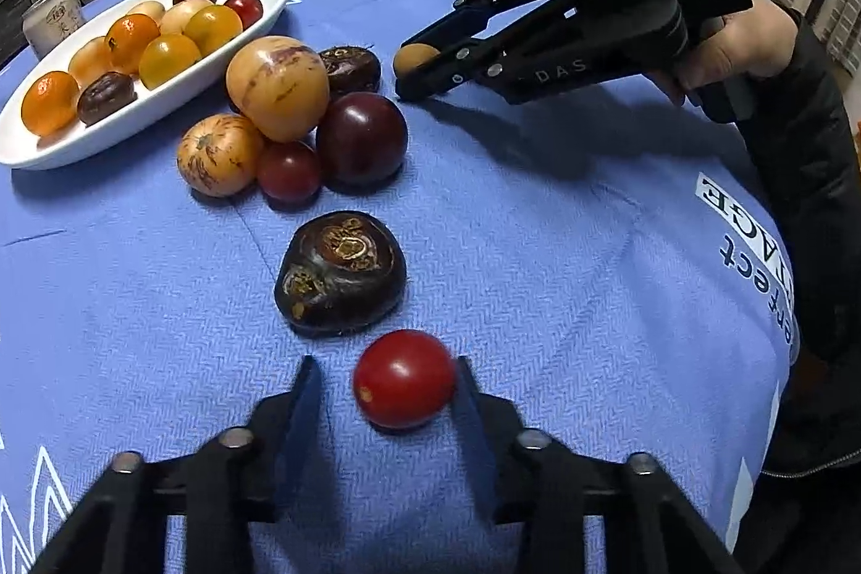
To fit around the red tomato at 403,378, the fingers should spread 1.2 in.
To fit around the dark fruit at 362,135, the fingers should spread 1.4 in.
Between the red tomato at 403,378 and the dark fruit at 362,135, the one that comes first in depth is the red tomato.
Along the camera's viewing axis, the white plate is 5.7 in out.
